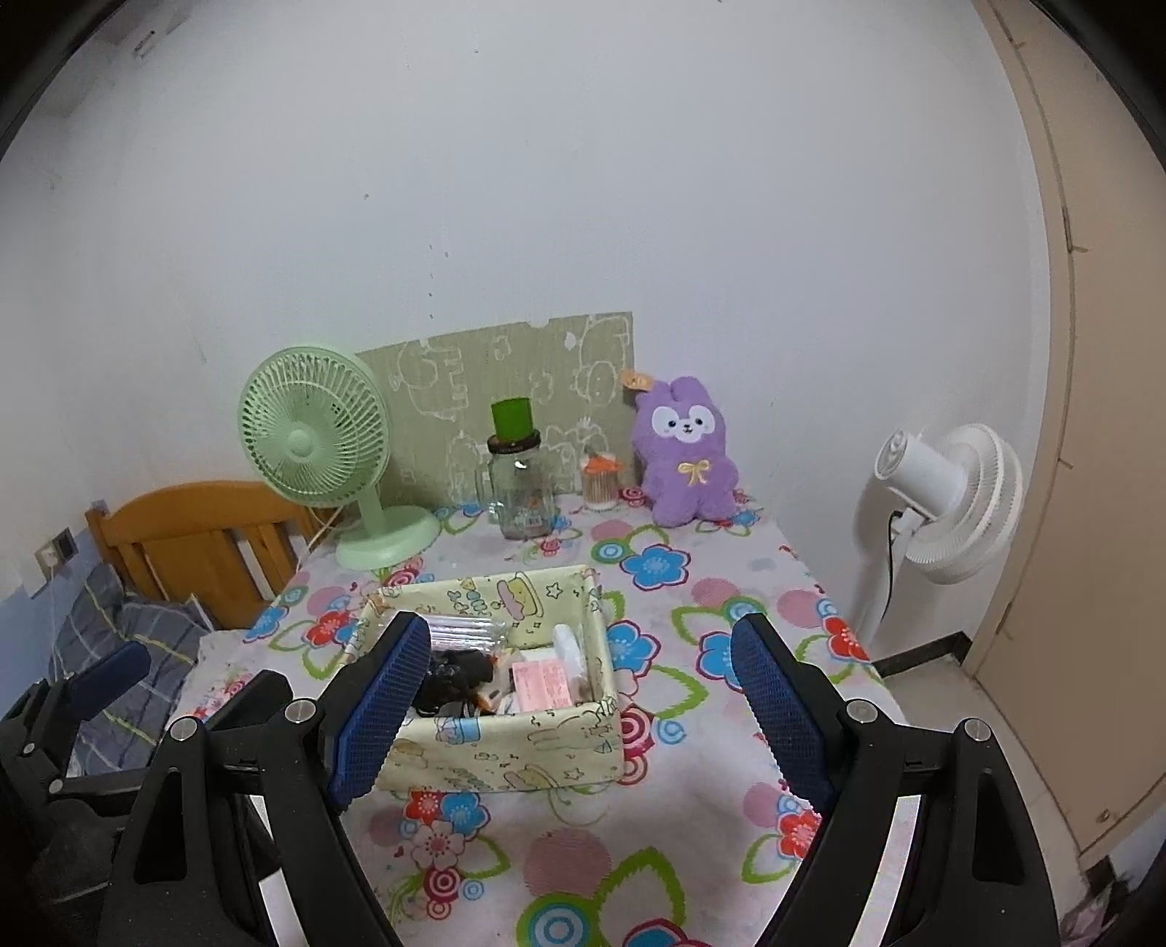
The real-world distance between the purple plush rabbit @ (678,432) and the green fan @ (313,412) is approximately 18.4 in.
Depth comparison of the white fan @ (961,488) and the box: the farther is the white fan.
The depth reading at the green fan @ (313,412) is 17.5 in.
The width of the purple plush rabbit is 4.7 in.
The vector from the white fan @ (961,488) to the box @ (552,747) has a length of 28.5 in.
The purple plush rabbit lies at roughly 23.6 in from the camera.
